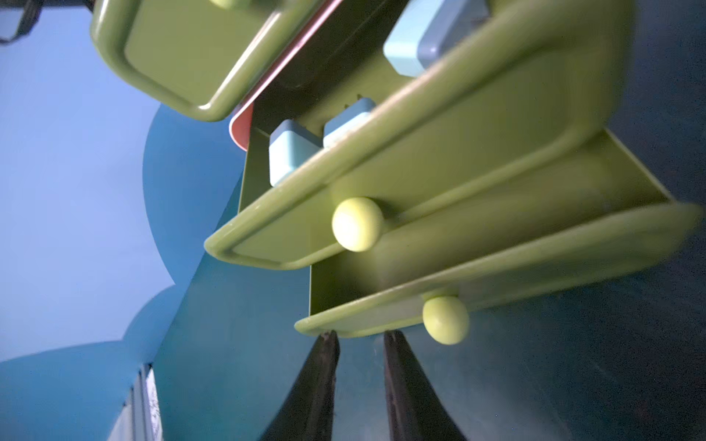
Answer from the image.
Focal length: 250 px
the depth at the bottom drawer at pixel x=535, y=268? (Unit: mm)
around 102 millimetres
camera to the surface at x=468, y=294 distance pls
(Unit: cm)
around 13.0 centimetres
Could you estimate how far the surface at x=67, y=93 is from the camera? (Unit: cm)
around 43.3 centimetres
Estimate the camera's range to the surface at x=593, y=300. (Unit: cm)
around 12.6 centimetres
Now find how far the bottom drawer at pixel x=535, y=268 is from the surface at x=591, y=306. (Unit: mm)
around 56 millimetres
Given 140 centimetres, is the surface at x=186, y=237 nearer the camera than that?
yes
